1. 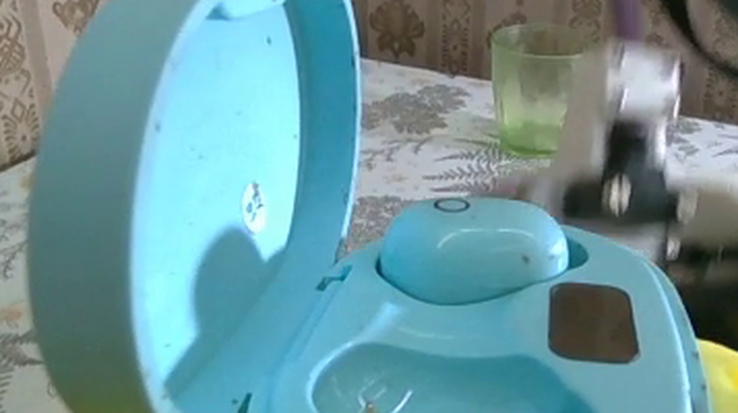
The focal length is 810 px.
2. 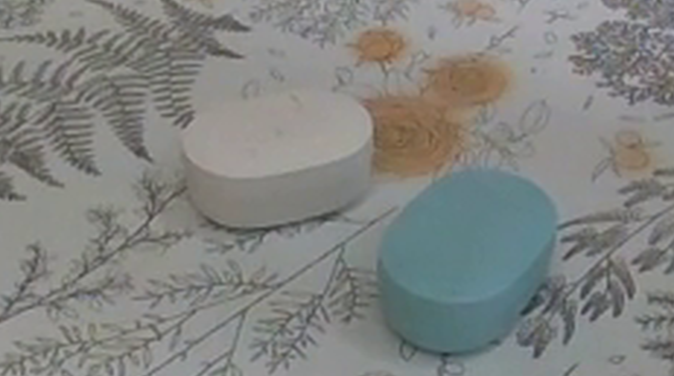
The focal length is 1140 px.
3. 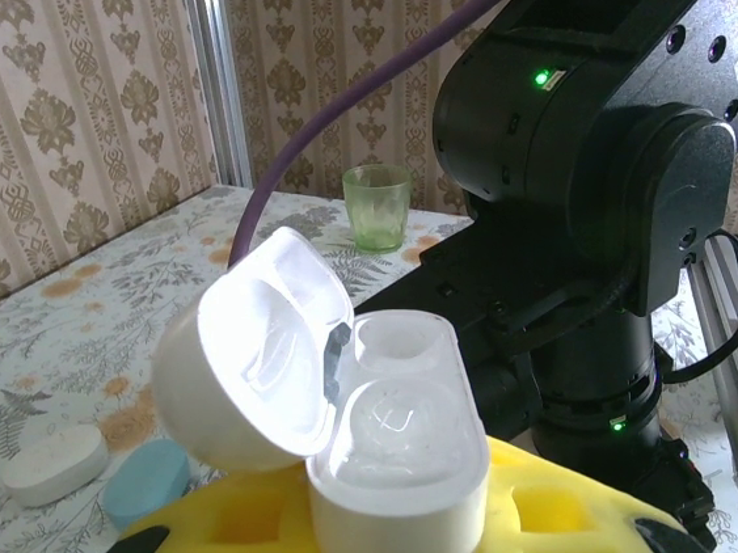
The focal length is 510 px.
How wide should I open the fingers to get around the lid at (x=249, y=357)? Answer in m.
around 0.023 m

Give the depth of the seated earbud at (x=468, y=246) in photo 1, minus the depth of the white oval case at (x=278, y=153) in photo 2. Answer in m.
-0.251 m

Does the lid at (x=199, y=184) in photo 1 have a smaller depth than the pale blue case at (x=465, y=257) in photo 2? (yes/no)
yes

